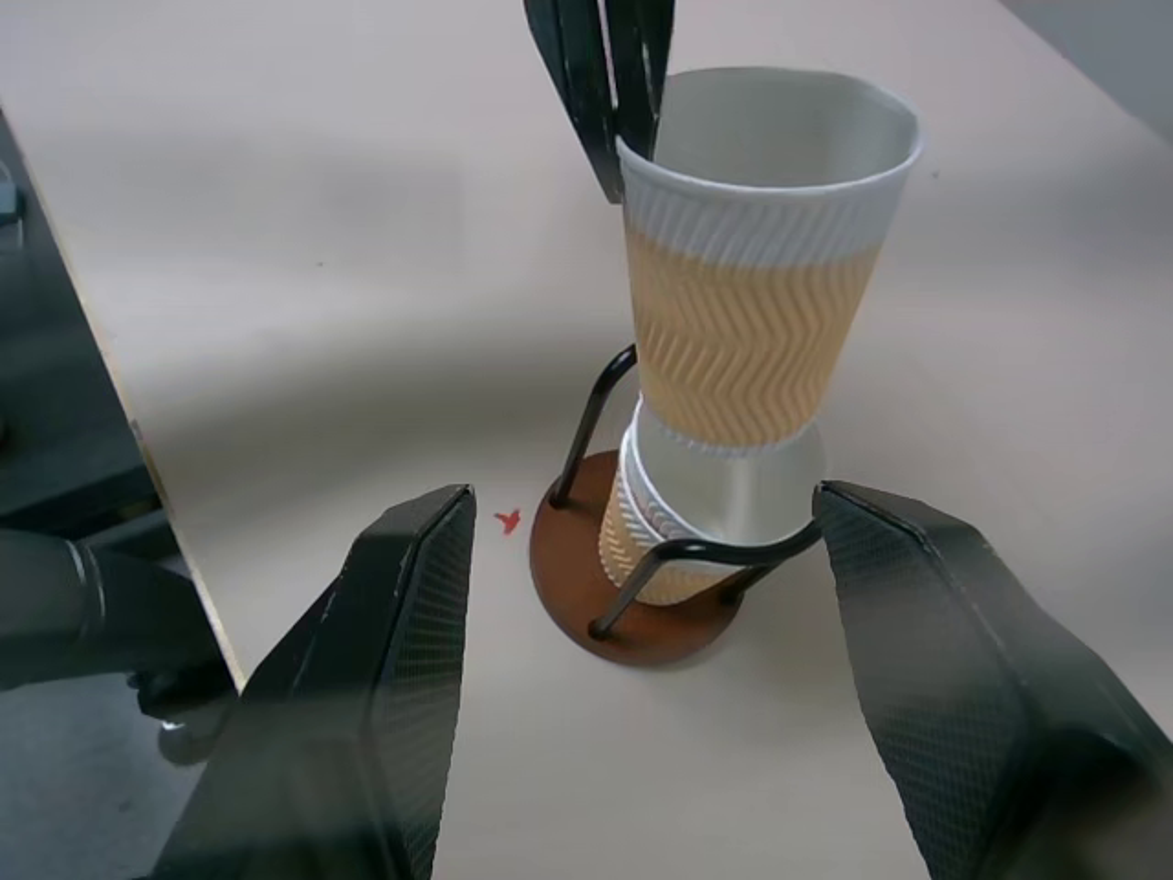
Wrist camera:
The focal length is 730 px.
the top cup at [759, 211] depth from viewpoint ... 14.2 cm
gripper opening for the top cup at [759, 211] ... 5.9 cm
